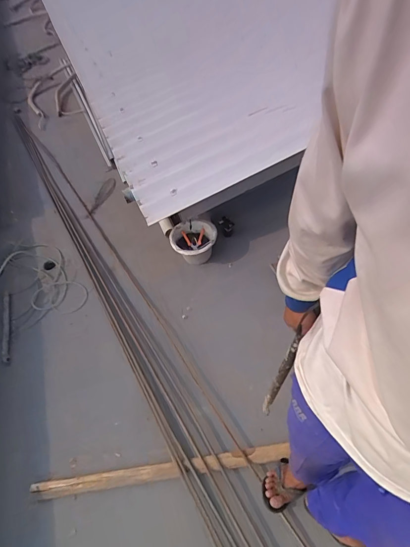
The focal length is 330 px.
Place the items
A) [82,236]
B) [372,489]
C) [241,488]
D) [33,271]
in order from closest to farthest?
[372,489], [241,488], [33,271], [82,236]

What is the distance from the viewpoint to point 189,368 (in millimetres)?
1412

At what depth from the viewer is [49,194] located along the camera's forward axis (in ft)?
7.615

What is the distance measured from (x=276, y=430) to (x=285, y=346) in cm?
33.9

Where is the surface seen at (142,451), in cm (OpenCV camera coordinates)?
(-22.6, 64.3, 120.1)

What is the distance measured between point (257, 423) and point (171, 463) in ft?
1.177

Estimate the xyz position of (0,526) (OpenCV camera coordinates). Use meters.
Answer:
(-0.653, 0.809, 1.062)

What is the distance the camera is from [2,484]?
3.803 ft

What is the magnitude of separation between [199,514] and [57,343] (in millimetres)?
963

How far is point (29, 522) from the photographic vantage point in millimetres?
1090

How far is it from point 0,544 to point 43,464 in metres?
0.256

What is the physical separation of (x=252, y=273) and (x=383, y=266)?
147.3 cm

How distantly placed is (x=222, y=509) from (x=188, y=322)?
29.15 inches

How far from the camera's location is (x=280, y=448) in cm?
117.6

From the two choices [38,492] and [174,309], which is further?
[174,309]

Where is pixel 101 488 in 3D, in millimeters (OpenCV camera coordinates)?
(-357, 738, 1144)

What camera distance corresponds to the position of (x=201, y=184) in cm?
164.2

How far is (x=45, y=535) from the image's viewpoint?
3.515ft

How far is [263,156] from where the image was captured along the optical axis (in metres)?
1.751

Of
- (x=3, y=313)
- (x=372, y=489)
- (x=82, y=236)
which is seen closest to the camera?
(x=372, y=489)

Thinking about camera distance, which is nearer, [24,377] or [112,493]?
[112,493]

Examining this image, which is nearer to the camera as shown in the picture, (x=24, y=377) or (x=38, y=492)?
(x=38, y=492)

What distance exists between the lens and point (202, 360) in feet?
4.717
